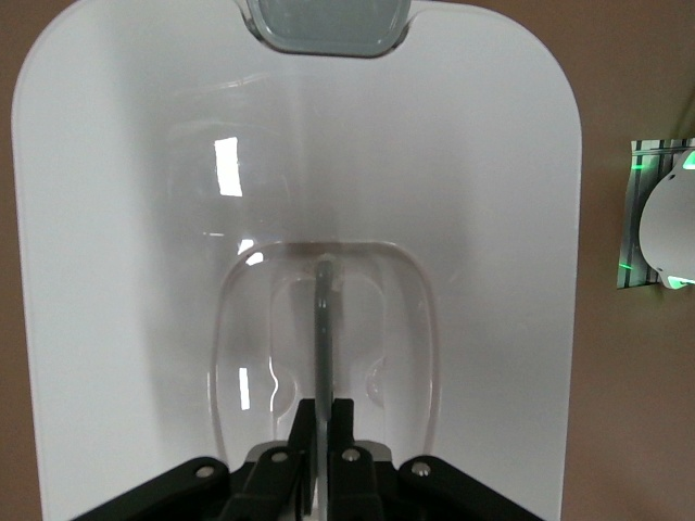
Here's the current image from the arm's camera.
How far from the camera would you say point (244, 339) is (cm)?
Roughly 19.9 centimeters from the viewpoint.
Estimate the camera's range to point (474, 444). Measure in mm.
Looks like 222 millimeters.
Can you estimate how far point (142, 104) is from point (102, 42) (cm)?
Around 2.6 centimeters, point to point.
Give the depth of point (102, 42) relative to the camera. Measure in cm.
Around 16.8 centimeters.
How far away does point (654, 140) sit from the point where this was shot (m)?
Close to 0.534 meters.
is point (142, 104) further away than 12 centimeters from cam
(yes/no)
yes
